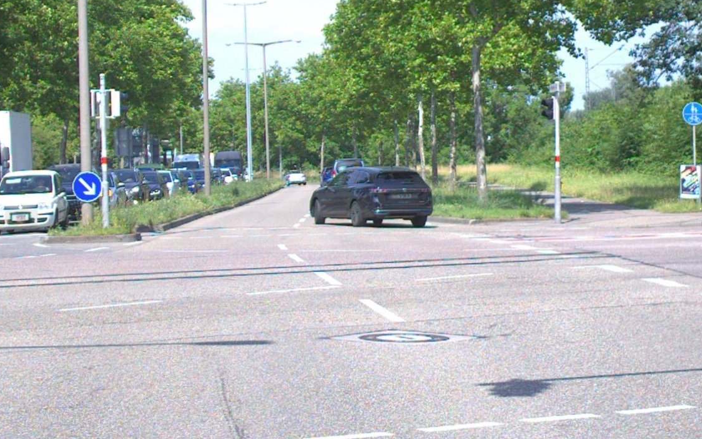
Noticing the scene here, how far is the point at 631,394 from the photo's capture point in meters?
13.2

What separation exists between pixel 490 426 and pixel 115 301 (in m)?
10.7

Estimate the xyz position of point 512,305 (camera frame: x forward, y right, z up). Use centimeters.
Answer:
(2050, 155, -81)

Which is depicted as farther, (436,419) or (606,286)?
(606,286)

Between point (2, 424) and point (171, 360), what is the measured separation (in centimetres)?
367

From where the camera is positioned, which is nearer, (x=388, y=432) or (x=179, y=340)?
(x=388, y=432)

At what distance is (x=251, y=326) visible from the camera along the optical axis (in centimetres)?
1834

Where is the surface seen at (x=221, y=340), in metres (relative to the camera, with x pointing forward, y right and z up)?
(16.86, -1.01, -0.95)

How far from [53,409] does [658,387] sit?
3.78m

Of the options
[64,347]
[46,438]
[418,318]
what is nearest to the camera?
[46,438]

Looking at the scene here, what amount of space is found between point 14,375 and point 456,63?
63.0 m

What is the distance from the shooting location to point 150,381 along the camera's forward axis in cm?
1389

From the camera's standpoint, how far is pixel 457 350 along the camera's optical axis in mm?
15923

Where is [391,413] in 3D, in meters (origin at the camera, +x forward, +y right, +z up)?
(12.21, 0.23, -1.09)

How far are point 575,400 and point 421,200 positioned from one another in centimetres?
3862

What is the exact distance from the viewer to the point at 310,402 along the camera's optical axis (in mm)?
12563

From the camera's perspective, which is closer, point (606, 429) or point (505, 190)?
point (606, 429)

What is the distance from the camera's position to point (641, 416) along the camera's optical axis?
1205 cm

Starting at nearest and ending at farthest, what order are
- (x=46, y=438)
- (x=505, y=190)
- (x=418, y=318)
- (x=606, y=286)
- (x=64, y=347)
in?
(x=46, y=438) < (x=64, y=347) < (x=418, y=318) < (x=606, y=286) < (x=505, y=190)

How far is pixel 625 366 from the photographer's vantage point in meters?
14.8

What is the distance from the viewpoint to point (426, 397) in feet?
42.5

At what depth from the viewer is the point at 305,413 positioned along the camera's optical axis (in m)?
12.0

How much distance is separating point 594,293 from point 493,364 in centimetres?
763
